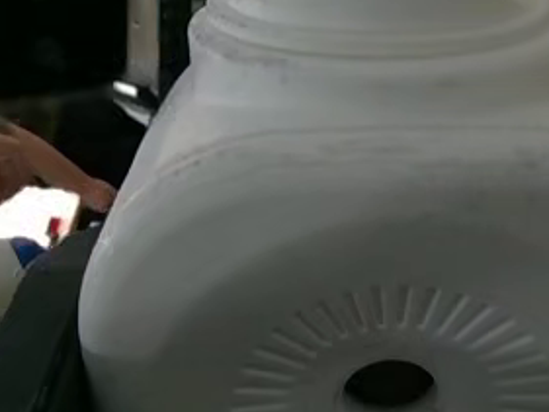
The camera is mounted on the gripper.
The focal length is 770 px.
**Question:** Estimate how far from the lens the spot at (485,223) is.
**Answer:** 0.061 m

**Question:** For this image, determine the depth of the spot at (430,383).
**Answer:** 0.074 m

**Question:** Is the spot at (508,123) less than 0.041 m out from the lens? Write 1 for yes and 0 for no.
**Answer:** 0

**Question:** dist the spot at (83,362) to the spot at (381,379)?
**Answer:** 0.028 m

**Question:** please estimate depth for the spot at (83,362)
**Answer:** 0.071 m

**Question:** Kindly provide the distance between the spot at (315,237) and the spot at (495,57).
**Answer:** 0.022 m

